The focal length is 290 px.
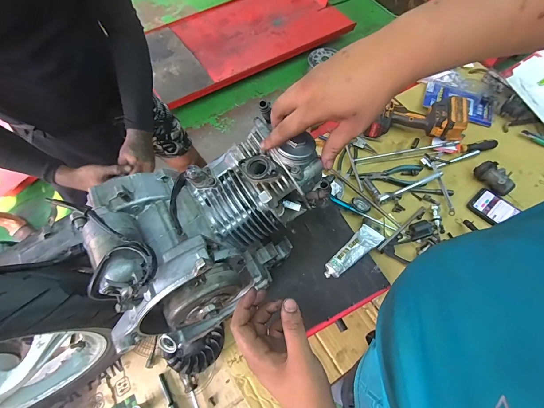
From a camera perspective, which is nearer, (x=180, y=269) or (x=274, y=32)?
(x=180, y=269)

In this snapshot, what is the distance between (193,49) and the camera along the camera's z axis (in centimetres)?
199.9

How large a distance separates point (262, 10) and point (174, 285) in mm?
2369

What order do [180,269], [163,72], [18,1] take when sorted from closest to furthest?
1. [180,269]
2. [18,1]
3. [163,72]

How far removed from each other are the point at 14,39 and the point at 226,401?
79.1 centimetres

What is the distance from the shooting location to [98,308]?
394 mm

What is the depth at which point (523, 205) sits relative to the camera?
2.459ft

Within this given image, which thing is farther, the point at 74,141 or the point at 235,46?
the point at 235,46

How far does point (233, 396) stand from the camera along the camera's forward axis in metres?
0.60

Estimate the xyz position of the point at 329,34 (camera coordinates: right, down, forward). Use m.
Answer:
(0.390, -1.149, 1.971)

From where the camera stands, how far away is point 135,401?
0.60 metres

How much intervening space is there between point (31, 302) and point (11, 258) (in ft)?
0.38

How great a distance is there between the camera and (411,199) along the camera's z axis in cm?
77.8

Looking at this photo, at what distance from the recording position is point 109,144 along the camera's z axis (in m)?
0.83

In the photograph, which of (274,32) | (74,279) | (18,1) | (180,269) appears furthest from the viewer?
(274,32)

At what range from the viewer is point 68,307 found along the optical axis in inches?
14.27

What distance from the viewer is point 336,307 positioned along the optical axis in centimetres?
51.2

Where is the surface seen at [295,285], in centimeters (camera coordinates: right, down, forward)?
(4.2, 15.0, 53.6)

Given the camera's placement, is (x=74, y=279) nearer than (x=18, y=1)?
Yes

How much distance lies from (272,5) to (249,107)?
87.8 centimetres

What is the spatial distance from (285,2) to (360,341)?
2.38 meters

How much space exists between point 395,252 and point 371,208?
12.3 centimetres

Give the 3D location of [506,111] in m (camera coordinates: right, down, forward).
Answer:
(0.708, -0.279, 0.876)
